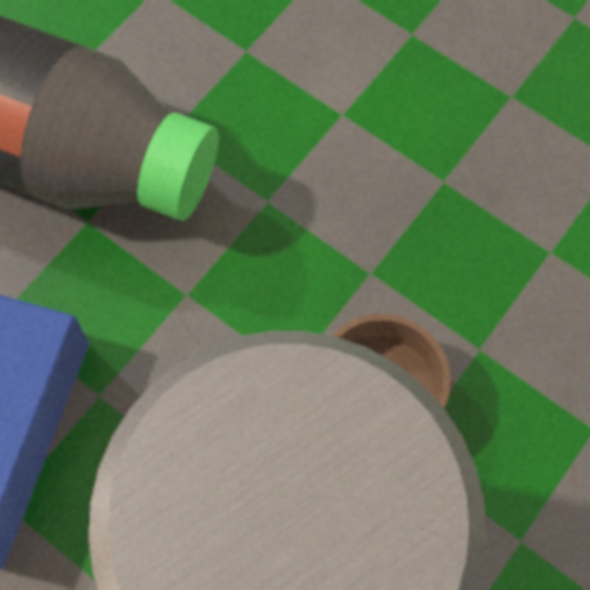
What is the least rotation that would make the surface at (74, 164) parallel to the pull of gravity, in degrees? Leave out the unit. 33
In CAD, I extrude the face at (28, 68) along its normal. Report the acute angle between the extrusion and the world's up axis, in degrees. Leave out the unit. 3
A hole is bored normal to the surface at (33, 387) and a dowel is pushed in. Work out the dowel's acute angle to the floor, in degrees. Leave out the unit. 89
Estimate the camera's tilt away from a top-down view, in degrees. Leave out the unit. 21
